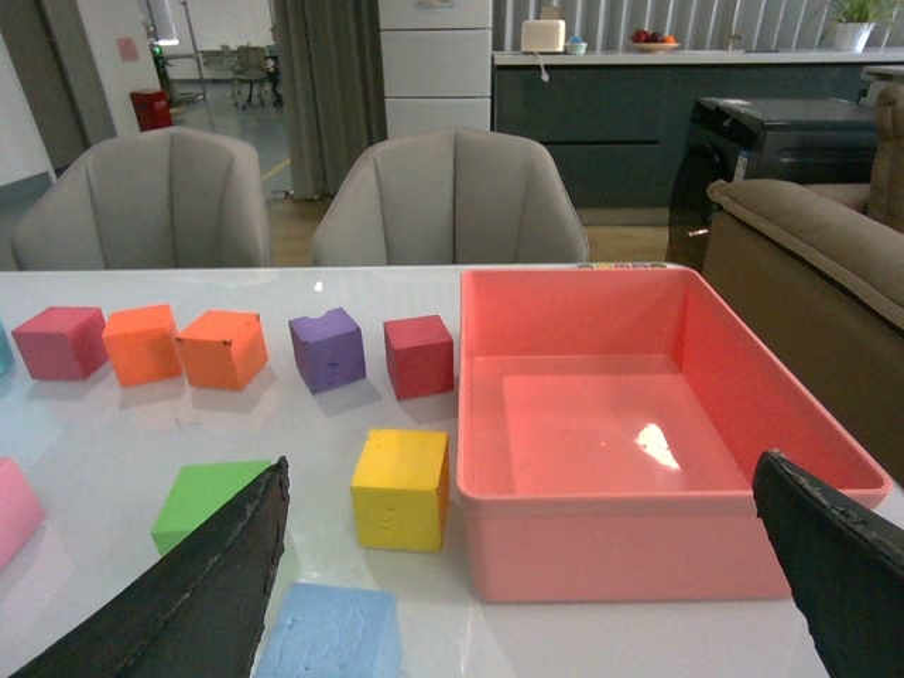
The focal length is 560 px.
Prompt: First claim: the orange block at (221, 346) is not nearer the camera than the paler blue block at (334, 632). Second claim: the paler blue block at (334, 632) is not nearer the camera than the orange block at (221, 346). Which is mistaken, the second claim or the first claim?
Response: the second claim

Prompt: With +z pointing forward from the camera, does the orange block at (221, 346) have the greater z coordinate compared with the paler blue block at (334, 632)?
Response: yes

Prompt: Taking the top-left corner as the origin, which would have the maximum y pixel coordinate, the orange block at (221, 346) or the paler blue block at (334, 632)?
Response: the paler blue block

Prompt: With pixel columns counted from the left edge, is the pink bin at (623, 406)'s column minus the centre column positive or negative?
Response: positive

